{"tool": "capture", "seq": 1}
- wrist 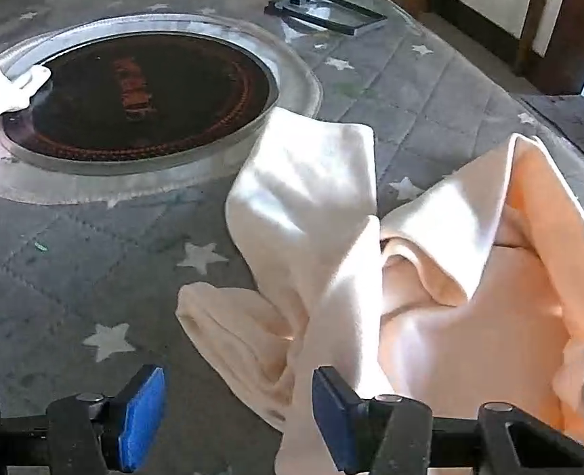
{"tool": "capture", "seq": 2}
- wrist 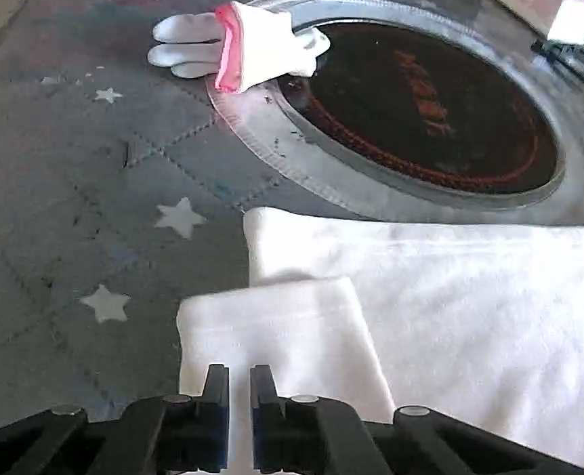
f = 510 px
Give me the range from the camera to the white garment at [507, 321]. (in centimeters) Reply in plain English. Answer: Roughly 22.9 cm.
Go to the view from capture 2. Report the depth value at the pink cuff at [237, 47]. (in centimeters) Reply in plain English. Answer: Maybe 29.5 cm.
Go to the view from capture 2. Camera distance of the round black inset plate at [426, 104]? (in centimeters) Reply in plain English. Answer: 35.8 cm.
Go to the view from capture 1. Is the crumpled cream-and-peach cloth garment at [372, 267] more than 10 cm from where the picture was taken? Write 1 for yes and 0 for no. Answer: 1
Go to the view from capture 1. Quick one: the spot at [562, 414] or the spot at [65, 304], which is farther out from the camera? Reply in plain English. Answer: The spot at [65, 304], it's more distant.
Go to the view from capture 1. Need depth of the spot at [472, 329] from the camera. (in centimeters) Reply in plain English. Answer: It's roughly 22.9 cm from the lens.
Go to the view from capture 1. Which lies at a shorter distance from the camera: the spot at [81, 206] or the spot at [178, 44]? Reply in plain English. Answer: That's the spot at [81, 206].
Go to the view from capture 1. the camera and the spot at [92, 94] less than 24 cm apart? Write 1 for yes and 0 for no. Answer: 0
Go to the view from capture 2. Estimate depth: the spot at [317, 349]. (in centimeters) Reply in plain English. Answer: It's roughly 18.7 cm from the lens.
